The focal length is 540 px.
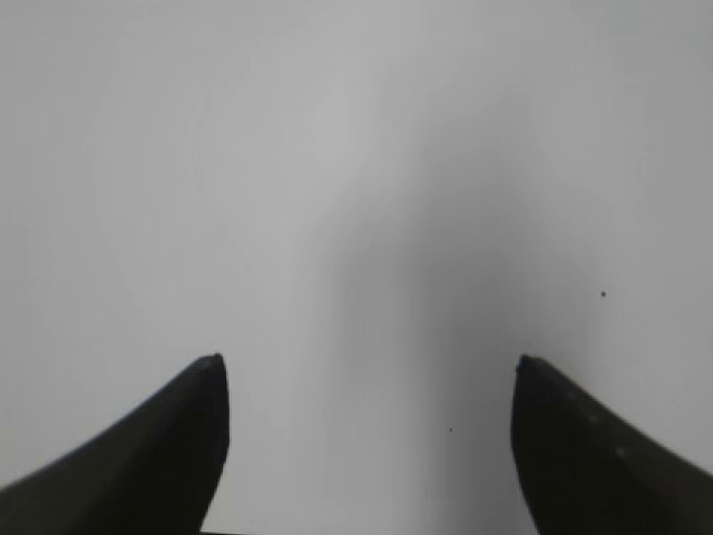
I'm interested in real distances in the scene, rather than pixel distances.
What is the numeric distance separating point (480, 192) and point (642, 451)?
21.6 centimetres

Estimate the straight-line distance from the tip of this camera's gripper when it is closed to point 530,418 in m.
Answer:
0.034

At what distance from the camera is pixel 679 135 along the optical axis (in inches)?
10.68

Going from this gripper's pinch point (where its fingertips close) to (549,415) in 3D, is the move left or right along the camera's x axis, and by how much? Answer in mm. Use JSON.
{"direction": "right", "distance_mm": 32}

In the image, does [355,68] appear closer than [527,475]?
No

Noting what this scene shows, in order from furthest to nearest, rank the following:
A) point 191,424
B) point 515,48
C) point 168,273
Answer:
point 168,273, point 515,48, point 191,424

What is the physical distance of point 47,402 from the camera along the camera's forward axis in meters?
0.339

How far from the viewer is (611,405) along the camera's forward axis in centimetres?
30.1

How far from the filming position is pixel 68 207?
31.3 cm

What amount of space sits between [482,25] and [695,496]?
248 millimetres

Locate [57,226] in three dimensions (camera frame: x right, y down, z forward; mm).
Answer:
(-173, -14, 316)

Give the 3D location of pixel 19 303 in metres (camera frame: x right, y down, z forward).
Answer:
(-0.202, 0.031, 0.328)

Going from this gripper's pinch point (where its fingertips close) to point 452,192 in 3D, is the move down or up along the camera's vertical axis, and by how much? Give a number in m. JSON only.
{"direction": "up", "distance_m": 0.064}

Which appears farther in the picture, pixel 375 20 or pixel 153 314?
pixel 153 314

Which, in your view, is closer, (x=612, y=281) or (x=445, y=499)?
(x=612, y=281)

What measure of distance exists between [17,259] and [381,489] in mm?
253

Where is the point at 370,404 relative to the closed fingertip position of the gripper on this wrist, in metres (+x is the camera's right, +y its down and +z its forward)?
(0.004, 0.055, 0.196)

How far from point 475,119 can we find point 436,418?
0.547 ft

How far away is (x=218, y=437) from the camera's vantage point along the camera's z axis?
0.371 ft

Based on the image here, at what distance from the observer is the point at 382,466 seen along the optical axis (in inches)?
12.71

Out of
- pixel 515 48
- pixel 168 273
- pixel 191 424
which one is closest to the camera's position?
pixel 191 424

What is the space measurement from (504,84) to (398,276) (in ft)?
0.371

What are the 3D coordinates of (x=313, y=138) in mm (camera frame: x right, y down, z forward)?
(-25, -60, 291)

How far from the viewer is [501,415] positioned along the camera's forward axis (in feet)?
1.012

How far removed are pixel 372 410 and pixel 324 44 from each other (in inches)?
7.99

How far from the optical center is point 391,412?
1.036ft

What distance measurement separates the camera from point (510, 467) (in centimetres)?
31.4
